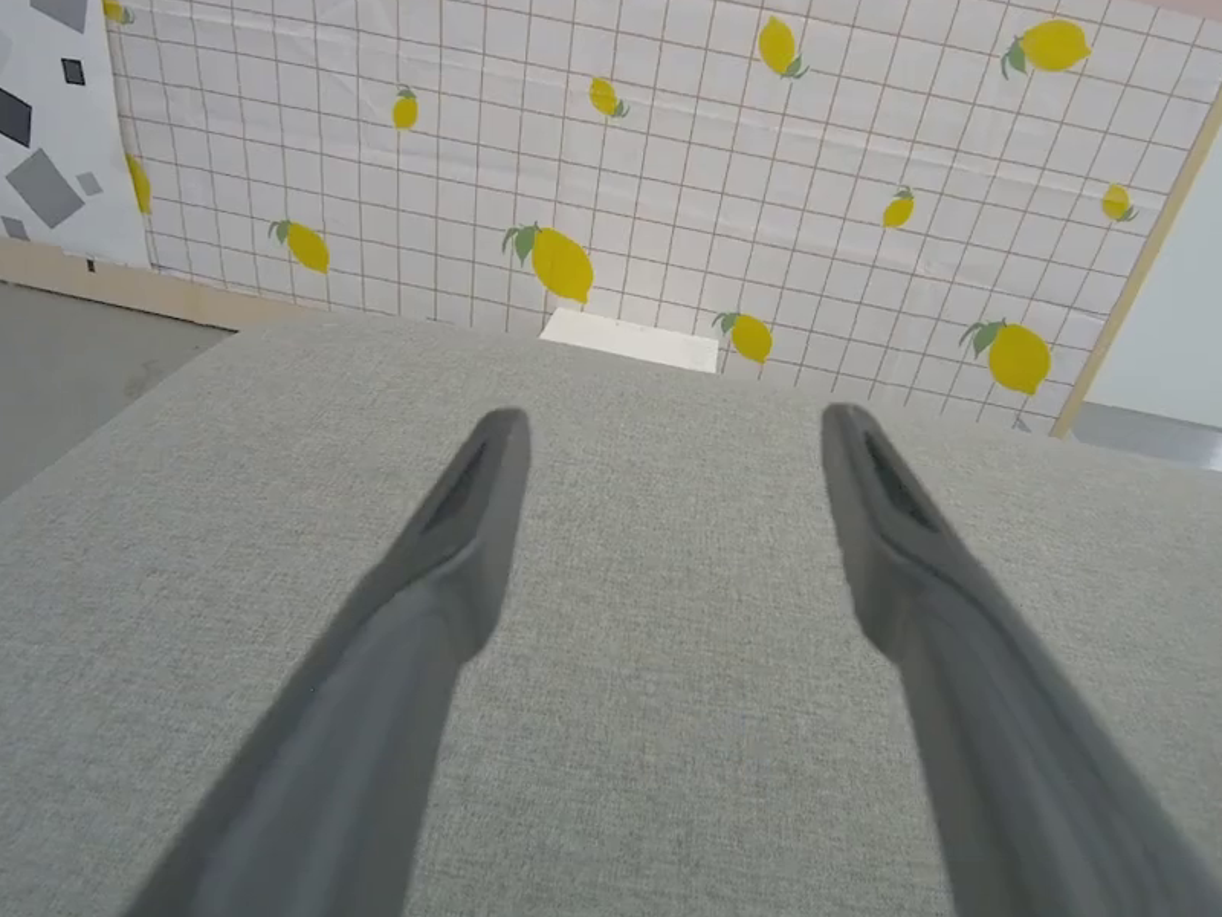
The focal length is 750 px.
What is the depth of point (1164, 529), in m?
0.378
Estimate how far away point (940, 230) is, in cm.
88.6
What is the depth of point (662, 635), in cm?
27.1
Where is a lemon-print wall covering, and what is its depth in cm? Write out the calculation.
Location: (515, 97)
Opposite edges: (115, 22), (1159, 207)
Apparent span = √((1159 - 115)² + (207 - 22)²) = 1060 px
Real span ≈ 124.7 cm
Depth = focal length · real span / apparent span = 750 · 124.7 / 1060 = 88.2 cm
